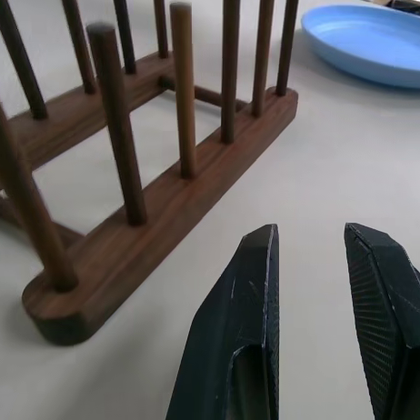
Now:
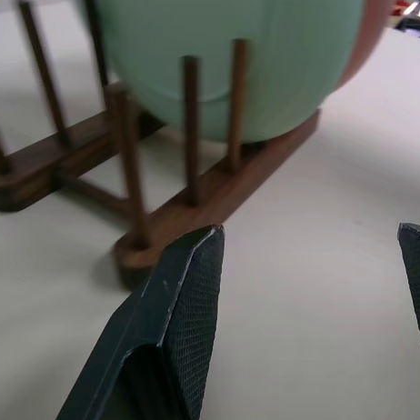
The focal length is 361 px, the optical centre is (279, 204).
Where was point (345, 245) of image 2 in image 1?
[334, 261]
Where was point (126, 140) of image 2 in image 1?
[7, 149]
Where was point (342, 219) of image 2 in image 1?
[329, 228]
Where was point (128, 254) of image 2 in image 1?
[44, 299]
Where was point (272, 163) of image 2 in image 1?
[243, 162]
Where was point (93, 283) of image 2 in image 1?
[5, 334]
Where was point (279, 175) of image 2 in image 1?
[253, 177]
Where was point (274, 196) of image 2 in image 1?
[246, 203]
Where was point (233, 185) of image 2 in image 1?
[191, 193]
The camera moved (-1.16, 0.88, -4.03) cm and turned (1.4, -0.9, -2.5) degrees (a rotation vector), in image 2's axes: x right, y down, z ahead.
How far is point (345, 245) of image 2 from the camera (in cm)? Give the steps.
In image 1: (334, 261)
Lens distortion: small
Without the rotation = (334, 261) rotated by (-1.4, 0.9, 2.5) degrees = (337, 273)
Parallax in y = 273 - 245 = 28 px
Pixels from centre = 273 - 204 = 69 px
Depth = (focal length * move down - pixels from centre * move ahead) / parallax = (361 * 0.88 - 69 * (-4.03)) / 28 = (317.68 - (-278.07)) / 28 = 595.75 / 28 = 21.3 cm
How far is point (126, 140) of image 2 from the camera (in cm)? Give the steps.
In image 1: (7, 149)
Lens distortion: too large to triangulate
Depth ~ 13.4 cm
